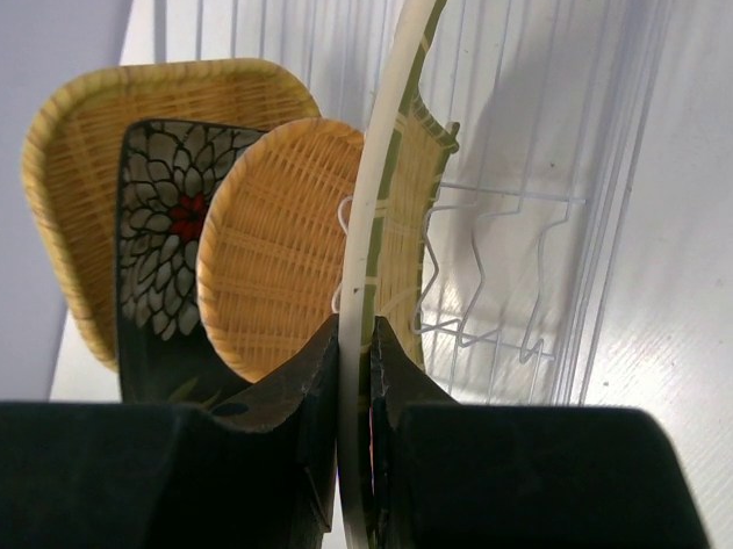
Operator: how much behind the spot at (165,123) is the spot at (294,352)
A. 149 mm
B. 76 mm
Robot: B.
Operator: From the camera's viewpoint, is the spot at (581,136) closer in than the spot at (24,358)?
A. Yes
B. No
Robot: A.
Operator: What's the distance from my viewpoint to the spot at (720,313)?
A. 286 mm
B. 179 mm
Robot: A.
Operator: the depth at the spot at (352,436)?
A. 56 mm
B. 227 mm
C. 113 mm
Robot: C.
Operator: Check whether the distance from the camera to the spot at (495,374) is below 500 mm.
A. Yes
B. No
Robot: A.
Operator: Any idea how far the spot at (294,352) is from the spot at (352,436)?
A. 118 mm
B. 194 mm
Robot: B.
